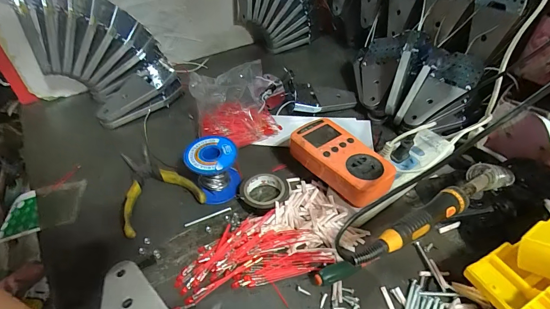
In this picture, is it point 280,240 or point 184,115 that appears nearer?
point 280,240

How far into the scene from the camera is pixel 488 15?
451 mm

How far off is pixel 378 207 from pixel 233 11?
1.599ft

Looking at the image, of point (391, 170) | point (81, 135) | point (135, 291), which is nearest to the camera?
point (135, 291)

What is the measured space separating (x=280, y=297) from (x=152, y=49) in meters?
0.467

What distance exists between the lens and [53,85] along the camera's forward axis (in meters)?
0.539

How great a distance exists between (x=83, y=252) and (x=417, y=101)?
1.609 feet

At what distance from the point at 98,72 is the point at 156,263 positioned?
1.160 feet

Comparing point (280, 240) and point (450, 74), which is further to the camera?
point (450, 74)

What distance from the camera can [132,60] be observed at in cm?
53.0

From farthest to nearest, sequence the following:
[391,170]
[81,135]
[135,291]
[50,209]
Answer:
[81,135] > [50,209] > [391,170] > [135,291]

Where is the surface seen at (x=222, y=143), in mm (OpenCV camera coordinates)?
(-65, -14, 389)

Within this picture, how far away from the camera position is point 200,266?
33.0 cm

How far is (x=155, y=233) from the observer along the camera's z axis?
0.365 m

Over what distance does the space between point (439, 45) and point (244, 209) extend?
1.372 ft

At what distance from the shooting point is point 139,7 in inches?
22.07

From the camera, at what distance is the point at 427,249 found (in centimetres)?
35.2

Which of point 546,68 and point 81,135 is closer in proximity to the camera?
point 546,68

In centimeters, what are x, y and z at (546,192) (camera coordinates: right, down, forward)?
(33.9, 4.7, 38.5)

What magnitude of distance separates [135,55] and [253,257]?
39.2cm

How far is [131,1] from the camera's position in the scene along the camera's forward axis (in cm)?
55.4

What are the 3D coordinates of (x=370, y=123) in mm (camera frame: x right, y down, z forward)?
(157, -51, 508)

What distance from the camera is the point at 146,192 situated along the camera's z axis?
1.350 ft
